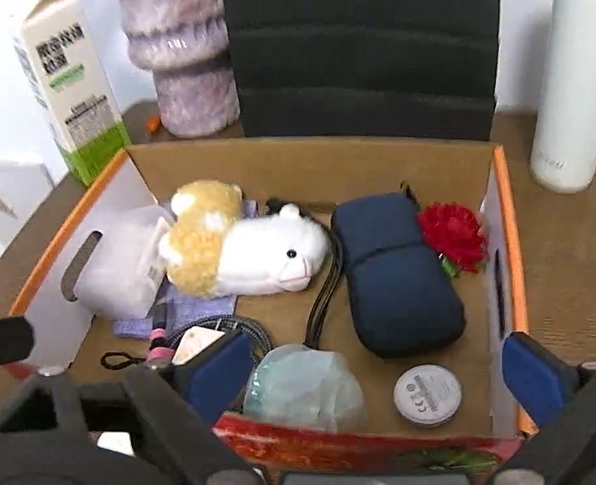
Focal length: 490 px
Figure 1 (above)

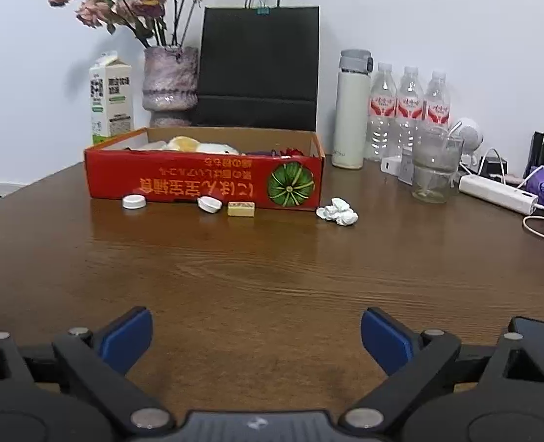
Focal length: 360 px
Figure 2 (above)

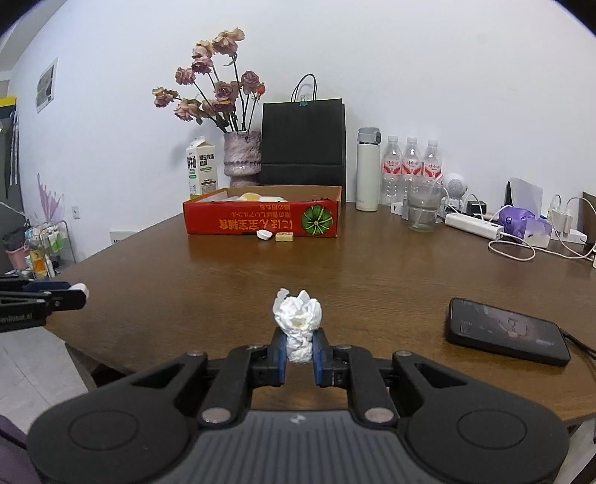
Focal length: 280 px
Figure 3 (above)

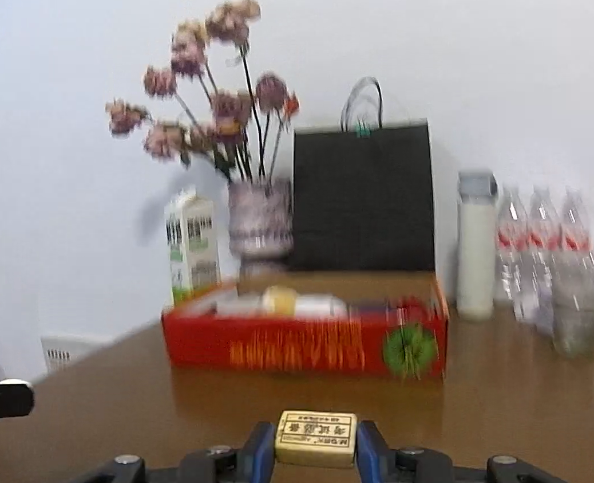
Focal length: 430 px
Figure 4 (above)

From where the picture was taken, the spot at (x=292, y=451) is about 0.12 meters away.
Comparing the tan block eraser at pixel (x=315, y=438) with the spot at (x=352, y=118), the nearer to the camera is the tan block eraser at pixel (x=315, y=438).
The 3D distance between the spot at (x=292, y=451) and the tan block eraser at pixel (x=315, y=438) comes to 0.01 meters.
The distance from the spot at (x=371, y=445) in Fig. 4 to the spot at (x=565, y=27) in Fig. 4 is 0.92 meters.
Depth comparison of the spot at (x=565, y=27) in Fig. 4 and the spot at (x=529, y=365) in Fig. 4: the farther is the spot at (x=565, y=27) in Fig. 4.
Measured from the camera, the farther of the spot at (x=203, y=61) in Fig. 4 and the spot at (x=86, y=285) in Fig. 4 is the spot at (x=86, y=285) in Fig. 4.
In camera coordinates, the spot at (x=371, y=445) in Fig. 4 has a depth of 0.10 meters.
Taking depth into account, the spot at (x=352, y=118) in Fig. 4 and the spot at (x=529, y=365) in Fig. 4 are 0.58 meters apart.
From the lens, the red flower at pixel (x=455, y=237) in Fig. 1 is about 0.33 meters away.
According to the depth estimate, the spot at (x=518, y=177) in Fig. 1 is 0.42 meters from the camera.
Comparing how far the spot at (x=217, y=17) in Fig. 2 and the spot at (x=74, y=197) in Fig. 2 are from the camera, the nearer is the spot at (x=74, y=197) in Fig. 2.
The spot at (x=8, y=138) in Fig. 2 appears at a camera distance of 0.99 meters.
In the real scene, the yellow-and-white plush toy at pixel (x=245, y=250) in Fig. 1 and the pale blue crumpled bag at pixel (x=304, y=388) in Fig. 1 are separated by 0.12 meters, point to point.
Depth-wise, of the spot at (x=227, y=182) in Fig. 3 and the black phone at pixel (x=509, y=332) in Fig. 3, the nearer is the black phone at pixel (x=509, y=332) in Fig. 3.
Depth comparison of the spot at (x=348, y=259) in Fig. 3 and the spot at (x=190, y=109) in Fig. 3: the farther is the spot at (x=190, y=109) in Fig. 3.
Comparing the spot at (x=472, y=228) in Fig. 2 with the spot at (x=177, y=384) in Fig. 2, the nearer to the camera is the spot at (x=177, y=384) in Fig. 2.
